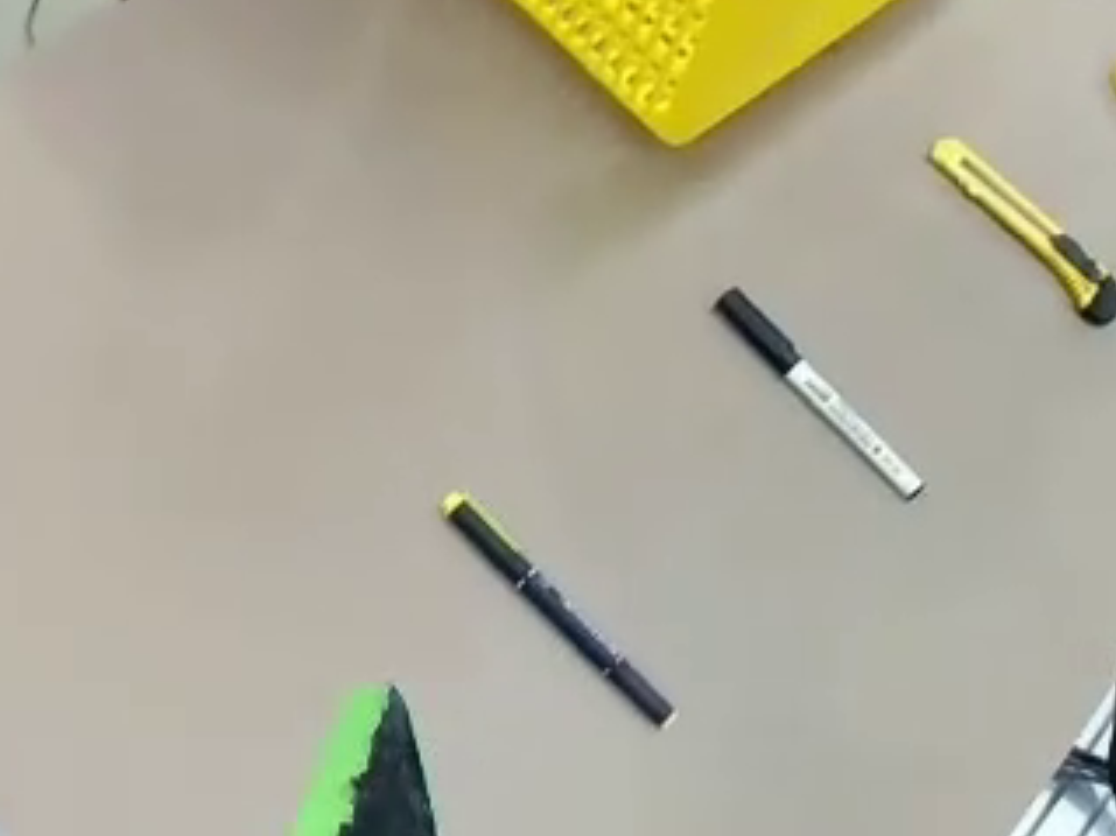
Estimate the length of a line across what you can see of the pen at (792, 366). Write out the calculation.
Real span ≈ 13.8 cm
Edges: (723, 294), (917, 495)
Span in the image = sqrt((917 - 723)^2 + (495 - 294)^2) = 279 px
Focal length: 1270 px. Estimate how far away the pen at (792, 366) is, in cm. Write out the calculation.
Distance from the camera = focal length * real span / span in the image = 1270 * 13.8 / 279 = 62.8 cm
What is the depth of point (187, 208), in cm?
55.7
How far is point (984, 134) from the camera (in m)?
0.756
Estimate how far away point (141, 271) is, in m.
0.535
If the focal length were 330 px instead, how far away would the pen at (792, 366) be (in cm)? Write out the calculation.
Distance from the camera = focal length * real span / span in the image = 330 * 13.8 / 279 = 16.3 cm
